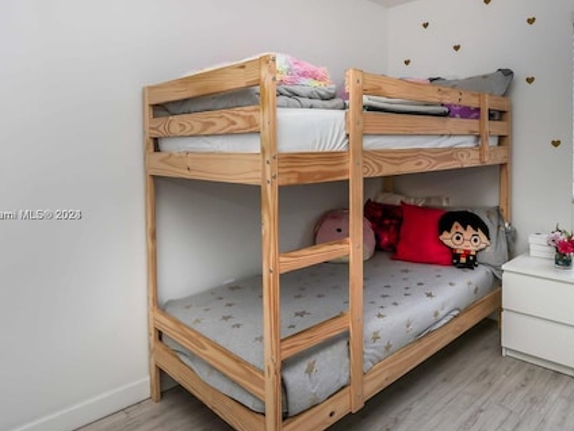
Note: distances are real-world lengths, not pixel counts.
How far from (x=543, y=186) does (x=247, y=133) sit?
82.6 inches

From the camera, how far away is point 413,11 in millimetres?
3267

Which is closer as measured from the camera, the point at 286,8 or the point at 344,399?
the point at 344,399

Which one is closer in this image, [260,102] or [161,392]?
[260,102]

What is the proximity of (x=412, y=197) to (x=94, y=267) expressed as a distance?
214cm

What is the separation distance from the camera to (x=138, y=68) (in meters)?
2.17

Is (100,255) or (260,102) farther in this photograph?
(100,255)

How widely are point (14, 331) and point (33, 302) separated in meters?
0.12

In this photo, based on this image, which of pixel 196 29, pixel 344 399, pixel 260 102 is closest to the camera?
pixel 260 102

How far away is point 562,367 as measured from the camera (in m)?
2.22

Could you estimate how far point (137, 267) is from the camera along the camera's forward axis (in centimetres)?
225

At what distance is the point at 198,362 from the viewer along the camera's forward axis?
1.90 metres

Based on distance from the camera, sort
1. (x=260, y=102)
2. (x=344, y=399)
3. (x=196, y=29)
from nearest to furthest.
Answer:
1. (x=260, y=102)
2. (x=344, y=399)
3. (x=196, y=29)

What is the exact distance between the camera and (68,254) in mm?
2044

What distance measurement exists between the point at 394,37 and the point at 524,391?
8.80 ft

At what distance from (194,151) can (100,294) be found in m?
0.85

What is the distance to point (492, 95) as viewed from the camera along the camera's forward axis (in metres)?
2.57

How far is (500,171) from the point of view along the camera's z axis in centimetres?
280

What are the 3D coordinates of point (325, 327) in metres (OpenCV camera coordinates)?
(0.15, 0.41, 1.60)

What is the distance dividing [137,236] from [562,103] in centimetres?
252

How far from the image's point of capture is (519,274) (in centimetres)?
233

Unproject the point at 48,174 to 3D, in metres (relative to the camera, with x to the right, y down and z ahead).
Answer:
(-0.98, -0.17, 1.97)

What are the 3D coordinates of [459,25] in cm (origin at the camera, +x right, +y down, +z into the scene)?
(122, -134, 298)
